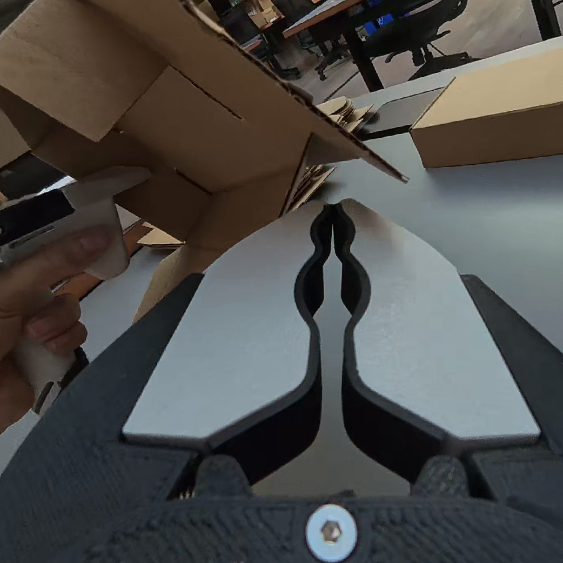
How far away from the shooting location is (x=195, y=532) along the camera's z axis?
55 mm

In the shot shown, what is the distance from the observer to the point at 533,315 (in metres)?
0.220

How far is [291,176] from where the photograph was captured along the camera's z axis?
0.192 m

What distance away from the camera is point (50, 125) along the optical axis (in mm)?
243

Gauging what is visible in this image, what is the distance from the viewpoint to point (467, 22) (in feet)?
10.727

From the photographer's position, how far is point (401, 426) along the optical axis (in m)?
0.068
